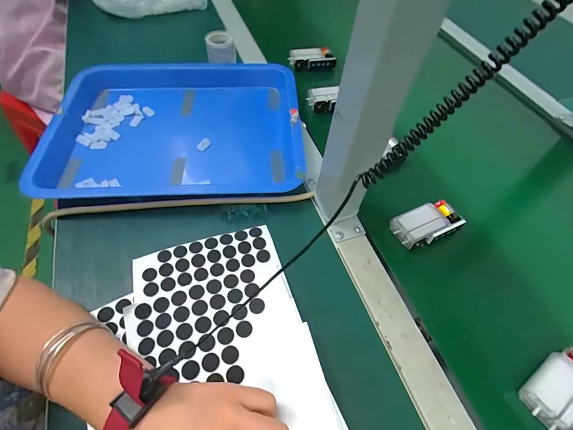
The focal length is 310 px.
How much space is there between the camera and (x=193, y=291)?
305 mm

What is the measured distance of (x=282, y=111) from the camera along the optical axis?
1.717ft

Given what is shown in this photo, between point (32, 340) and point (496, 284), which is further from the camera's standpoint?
point (496, 284)

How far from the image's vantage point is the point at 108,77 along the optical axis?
20.37 inches

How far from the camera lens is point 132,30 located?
2.311 ft

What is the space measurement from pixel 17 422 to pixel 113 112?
0.39 meters

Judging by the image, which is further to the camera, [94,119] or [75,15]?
[75,15]

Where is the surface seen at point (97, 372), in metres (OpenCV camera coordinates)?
(-0.140, 0.117, 0.232)

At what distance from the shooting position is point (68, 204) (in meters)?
0.37

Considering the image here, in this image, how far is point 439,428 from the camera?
0.27 m

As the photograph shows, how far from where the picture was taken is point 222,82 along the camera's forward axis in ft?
1.67

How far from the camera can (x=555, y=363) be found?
285 millimetres

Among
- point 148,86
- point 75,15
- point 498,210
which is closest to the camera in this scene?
point 148,86

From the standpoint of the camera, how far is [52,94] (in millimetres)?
808

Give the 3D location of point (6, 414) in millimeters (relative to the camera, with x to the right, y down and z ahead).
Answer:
(-226, 161, 253)

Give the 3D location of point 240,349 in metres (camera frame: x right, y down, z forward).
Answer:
(-0.040, 0.117, 0.272)

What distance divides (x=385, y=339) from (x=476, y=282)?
54.4 cm

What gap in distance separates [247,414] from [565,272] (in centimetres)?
72.7

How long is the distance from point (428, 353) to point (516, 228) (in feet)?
1.66

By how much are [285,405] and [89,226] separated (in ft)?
0.96

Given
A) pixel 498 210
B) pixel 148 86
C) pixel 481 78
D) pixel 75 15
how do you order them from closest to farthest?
pixel 481 78 < pixel 148 86 < pixel 498 210 < pixel 75 15

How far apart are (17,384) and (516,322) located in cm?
86.0

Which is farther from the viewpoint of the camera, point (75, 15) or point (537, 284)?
point (75, 15)
